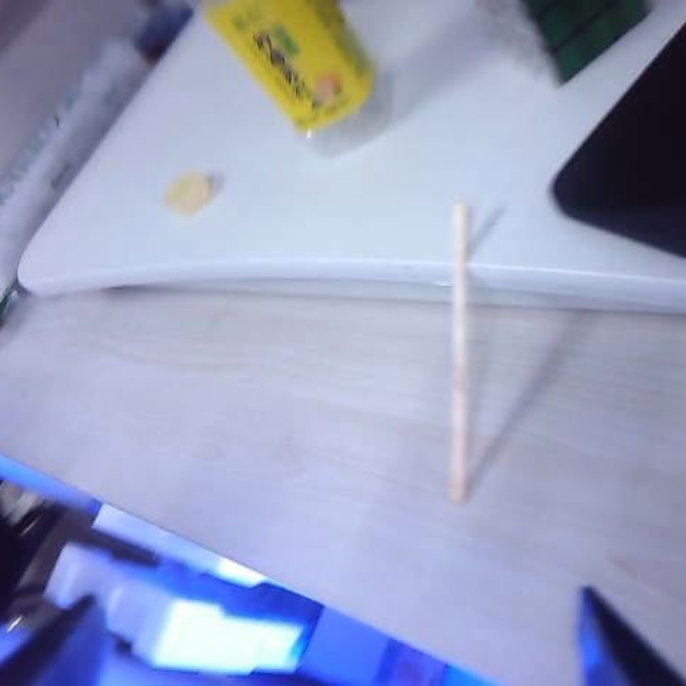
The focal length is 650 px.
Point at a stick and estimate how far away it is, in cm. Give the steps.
Location: (459, 213)
Edge pixels: (458, 502), (460, 202)
Apparent size = √((460 - 458)² + (502 - 202)²) = 300 px
Actual size ≈ 14.1 cm
Distance = focal length · actual size / apparent size = 650 · 14.1 / 300 = 30.6 cm
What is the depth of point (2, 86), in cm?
75.3
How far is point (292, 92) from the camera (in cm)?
36.5
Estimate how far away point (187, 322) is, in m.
0.50
